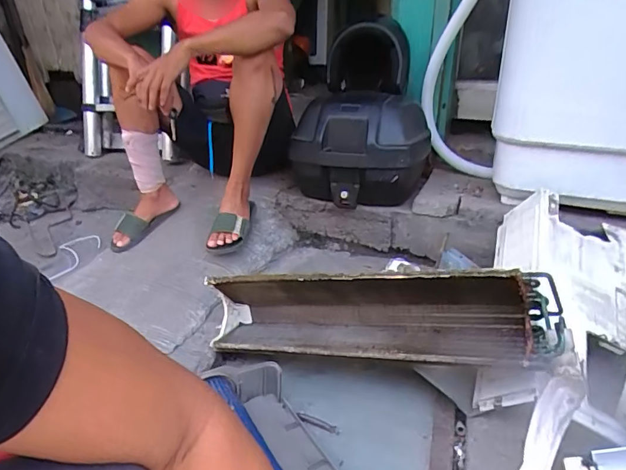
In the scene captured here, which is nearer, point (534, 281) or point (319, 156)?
point (534, 281)

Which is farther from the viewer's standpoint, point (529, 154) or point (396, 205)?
point (396, 205)

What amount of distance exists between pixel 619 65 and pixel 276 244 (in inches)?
37.48

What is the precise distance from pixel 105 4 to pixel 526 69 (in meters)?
1.738

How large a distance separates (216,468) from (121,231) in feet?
3.966

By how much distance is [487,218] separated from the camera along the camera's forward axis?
4.031 feet

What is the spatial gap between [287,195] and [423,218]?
43.1cm

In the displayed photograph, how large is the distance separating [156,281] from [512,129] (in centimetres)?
104.6

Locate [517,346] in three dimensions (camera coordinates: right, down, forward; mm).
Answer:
(335, 183, 778)

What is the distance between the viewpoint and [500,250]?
1.141m

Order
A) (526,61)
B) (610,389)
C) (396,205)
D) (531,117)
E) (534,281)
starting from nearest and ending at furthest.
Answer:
(534,281) → (610,389) → (526,61) → (531,117) → (396,205)

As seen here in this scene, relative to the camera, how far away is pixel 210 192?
1541mm

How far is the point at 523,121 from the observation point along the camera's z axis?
120.0 cm

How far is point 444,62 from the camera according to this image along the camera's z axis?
1.357 meters

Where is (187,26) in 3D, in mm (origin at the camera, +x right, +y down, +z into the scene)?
(-443, -734, 1631)

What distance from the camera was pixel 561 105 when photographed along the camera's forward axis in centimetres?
116.1

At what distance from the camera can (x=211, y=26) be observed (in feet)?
4.881

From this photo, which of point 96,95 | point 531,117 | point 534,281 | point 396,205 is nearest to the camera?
point 534,281

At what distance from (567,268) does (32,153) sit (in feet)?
7.201

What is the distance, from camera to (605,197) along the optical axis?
1.131 m

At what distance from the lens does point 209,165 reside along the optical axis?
1561mm

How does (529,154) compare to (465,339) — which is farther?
(529,154)

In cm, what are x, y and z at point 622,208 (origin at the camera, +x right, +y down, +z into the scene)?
(73.0, -6.3, 112.9)
